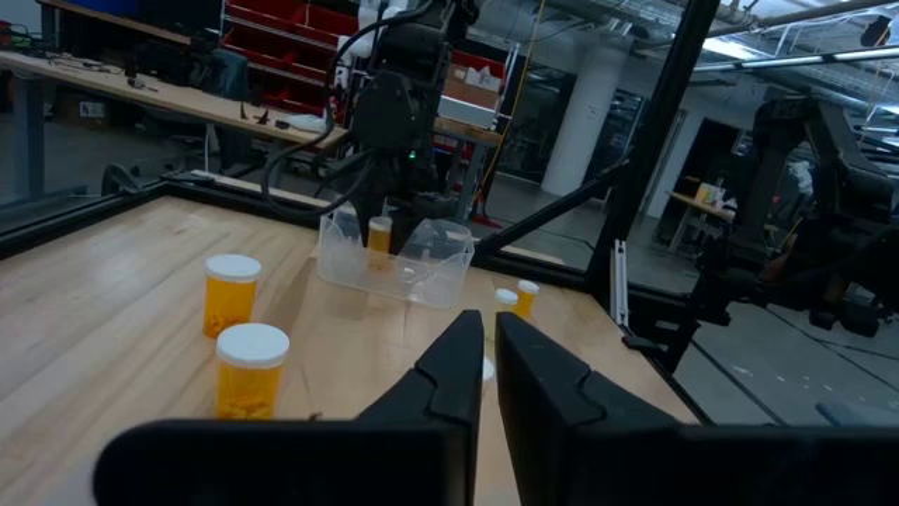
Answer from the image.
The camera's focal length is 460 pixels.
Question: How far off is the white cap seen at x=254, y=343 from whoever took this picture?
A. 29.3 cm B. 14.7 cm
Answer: A. 29.3 cm

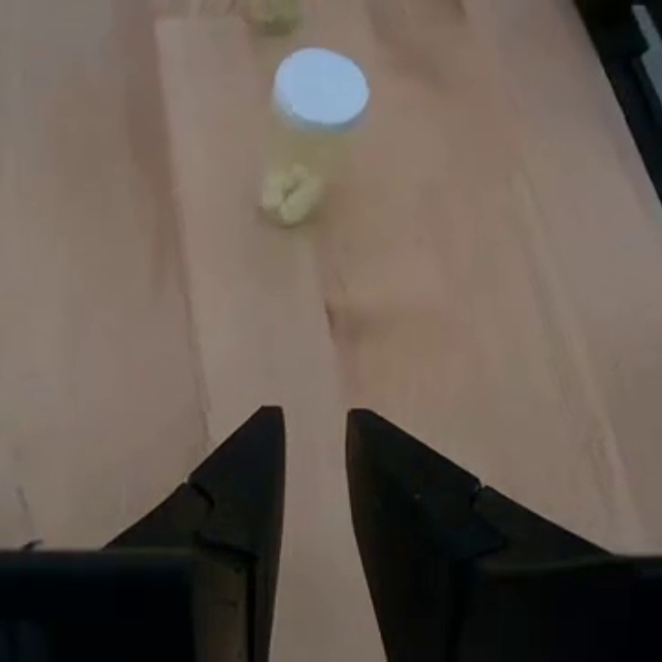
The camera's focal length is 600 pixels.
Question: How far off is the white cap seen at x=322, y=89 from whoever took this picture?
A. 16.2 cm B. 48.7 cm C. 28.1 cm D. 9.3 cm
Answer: A. 16.2 cm

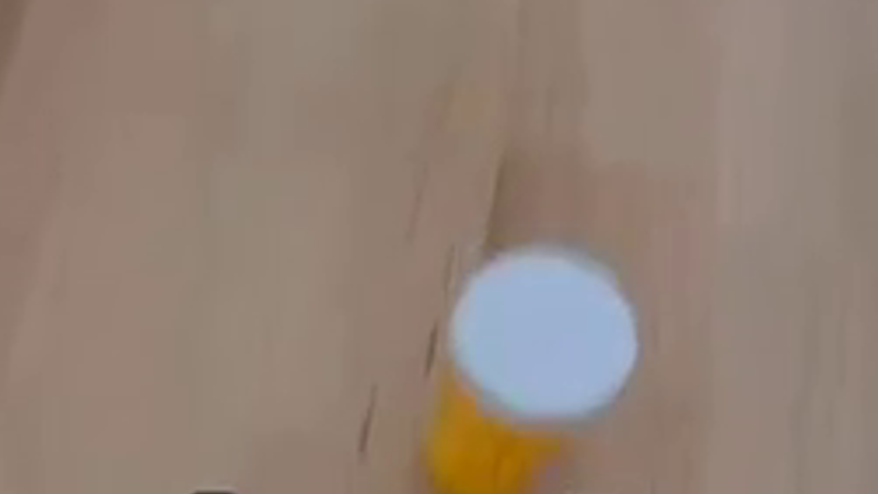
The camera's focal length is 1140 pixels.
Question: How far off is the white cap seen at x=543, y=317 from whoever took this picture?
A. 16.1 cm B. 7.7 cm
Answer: A. 16.1 cm

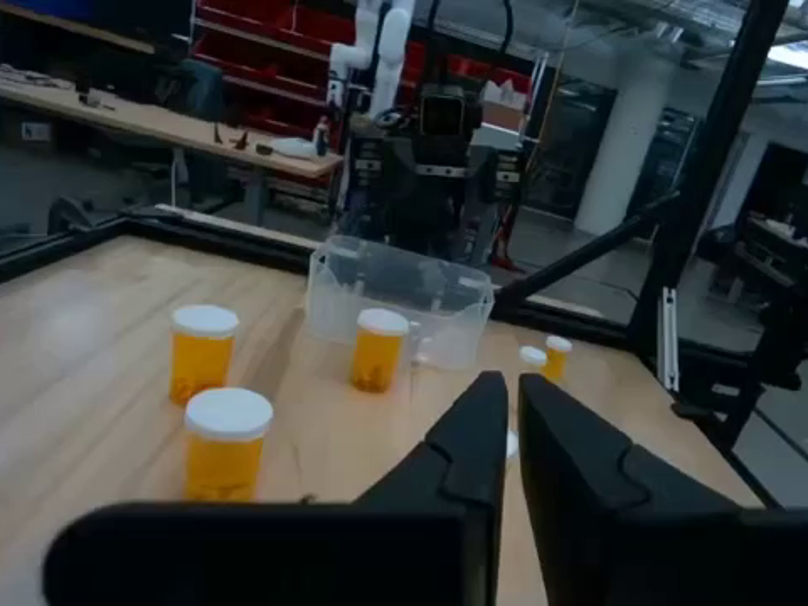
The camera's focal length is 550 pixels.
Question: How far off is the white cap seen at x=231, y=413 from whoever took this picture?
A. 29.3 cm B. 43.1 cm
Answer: A. 29.3 cm

